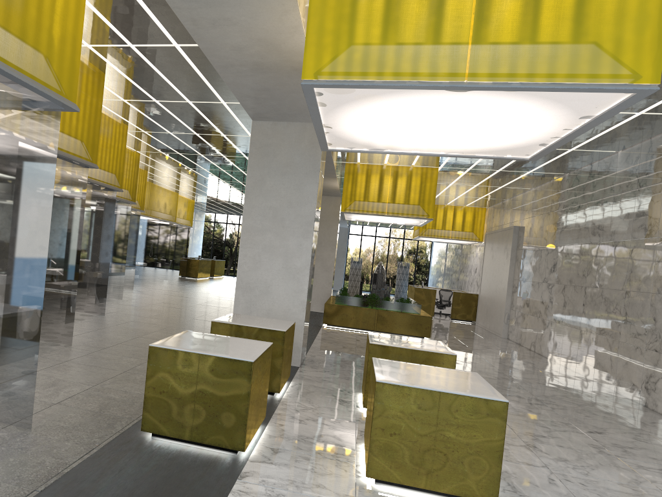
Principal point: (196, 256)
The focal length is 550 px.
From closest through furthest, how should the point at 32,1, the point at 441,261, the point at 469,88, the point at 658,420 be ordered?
the point at 469,88 → the point at 32,1 → the point at 658,420 → the point at 441,261

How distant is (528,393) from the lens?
1175 cm

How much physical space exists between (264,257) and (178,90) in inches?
171

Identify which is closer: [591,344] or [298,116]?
[298,116]

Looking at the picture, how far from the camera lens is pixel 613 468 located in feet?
24.2

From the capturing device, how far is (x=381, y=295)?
21453 millimetres

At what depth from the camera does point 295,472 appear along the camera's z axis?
6141 mm

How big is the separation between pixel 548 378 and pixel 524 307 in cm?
741

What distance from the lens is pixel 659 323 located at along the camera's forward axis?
11447 millimetres

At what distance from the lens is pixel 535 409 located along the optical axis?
10375 millimetres

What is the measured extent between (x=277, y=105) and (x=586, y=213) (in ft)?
35.2

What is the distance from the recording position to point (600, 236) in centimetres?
1466

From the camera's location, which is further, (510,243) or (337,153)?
(510,243)

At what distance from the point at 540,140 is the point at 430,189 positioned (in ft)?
40.7

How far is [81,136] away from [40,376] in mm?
4885

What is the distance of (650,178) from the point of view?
12377mm

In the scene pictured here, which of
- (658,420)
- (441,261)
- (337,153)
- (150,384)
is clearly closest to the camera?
(150,384)

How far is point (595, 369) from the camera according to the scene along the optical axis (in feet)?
46.5

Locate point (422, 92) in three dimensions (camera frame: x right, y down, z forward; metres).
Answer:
(2.27, -1.65, 5.55)

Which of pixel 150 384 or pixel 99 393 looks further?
pixel 99 393

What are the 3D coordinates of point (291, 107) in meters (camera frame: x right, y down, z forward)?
(1.90, -2.99, 11.03)

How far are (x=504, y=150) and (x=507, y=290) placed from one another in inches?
672

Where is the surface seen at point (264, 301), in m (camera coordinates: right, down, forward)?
(1.50, 1.01, 12.36)
